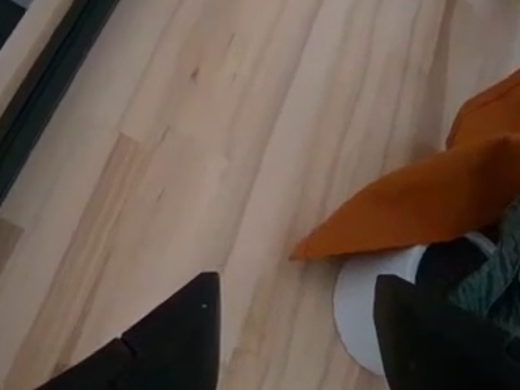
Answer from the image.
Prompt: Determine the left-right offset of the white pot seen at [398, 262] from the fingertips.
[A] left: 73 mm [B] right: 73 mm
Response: [B]

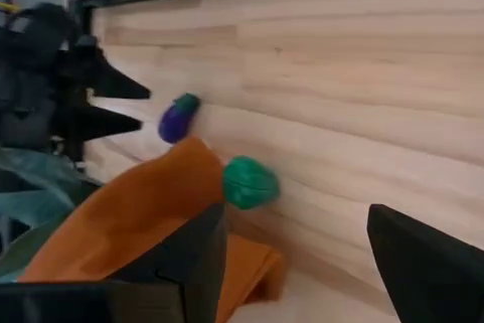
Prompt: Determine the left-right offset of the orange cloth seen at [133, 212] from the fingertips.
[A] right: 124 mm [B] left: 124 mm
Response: [B]

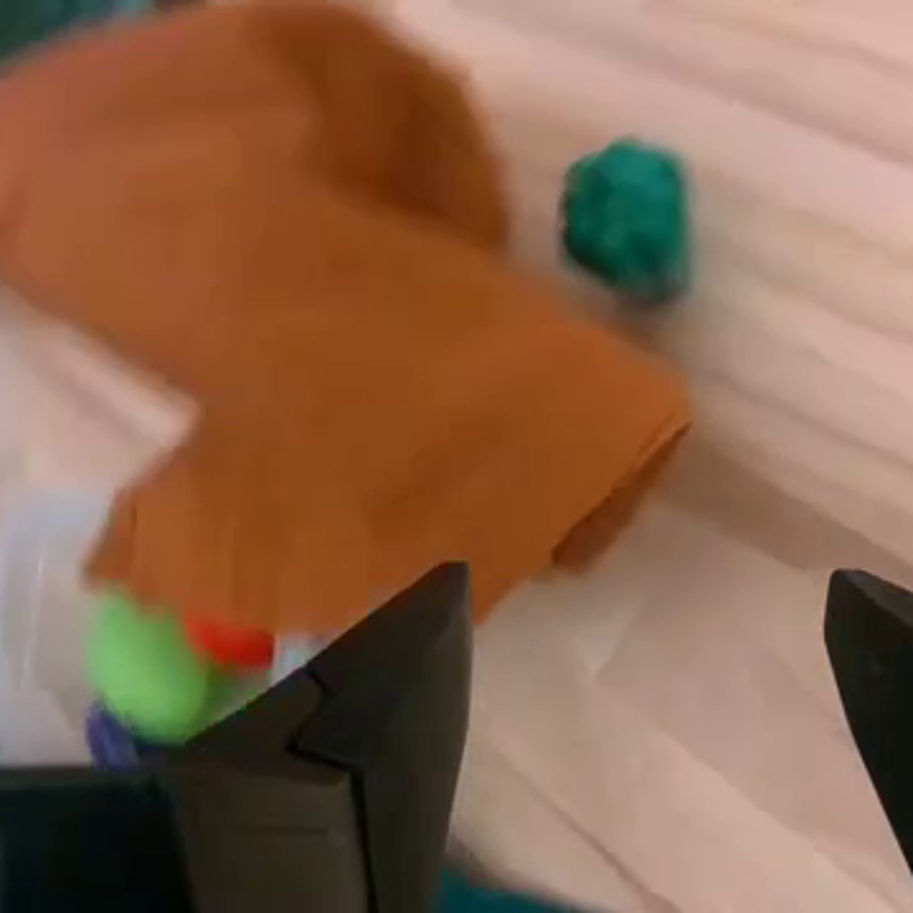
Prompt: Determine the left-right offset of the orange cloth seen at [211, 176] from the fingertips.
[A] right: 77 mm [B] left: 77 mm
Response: [B]

